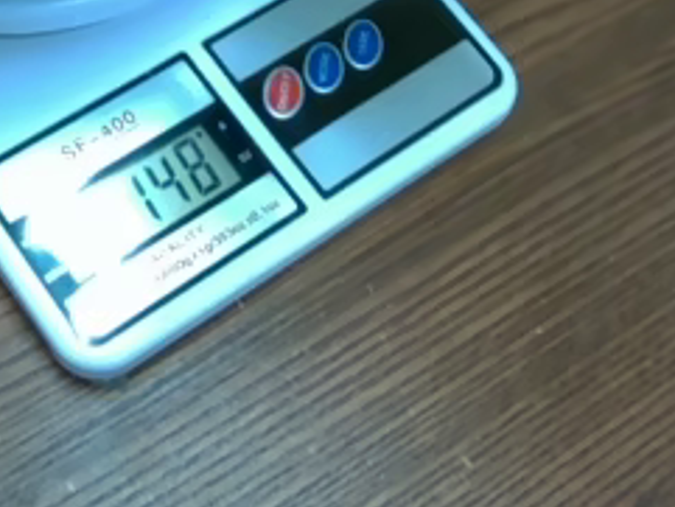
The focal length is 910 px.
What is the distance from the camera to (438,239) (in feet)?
0.858

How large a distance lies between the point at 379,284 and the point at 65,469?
0.097 meters

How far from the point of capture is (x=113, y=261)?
0.221 meters

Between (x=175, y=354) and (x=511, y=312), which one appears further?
(x=511, y=312)

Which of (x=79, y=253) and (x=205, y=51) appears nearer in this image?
(x=79, y=253)

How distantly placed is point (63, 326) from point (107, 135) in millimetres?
53

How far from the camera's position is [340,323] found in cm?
24.5

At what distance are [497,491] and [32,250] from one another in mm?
130

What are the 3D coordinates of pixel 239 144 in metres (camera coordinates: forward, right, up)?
(0.242, -0.026, 0.029)

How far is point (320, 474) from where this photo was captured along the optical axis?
0.226 meters

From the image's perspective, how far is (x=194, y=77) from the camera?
0.244 m

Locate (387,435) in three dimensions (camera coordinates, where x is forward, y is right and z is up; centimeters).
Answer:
(23.4, 1.2, -4.6)

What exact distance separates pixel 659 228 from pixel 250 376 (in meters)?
0.126

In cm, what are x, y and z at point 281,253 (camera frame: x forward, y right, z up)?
(23.5, -1.5, 0.0)

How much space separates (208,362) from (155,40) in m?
0.089

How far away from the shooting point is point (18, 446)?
0.701 feet

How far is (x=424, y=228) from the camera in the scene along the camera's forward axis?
0.861 ft

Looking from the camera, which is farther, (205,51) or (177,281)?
(205,51)

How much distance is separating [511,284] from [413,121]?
0.052 metres

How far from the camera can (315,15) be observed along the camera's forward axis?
26.1 cm

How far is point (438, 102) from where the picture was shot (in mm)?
262
